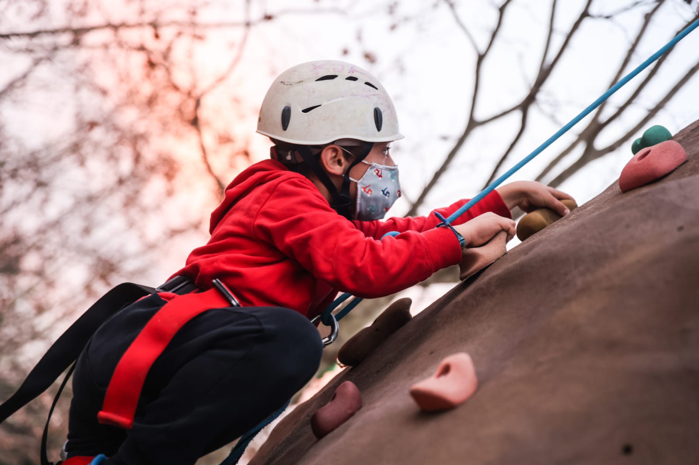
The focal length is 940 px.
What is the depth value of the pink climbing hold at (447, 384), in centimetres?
Approximately 132.4 centimetres.
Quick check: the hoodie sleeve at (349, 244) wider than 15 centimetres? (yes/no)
no
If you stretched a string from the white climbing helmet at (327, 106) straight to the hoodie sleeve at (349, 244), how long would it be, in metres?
Roughly 0.312 metres in a straight line.
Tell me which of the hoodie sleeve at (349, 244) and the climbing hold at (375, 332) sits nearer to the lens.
The closer one is the hoodie sleeve.
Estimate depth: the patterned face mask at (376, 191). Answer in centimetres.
About 178.9 centimetres from the camera.
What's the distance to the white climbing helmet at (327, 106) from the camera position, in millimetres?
Approximately 1753 millimetres.
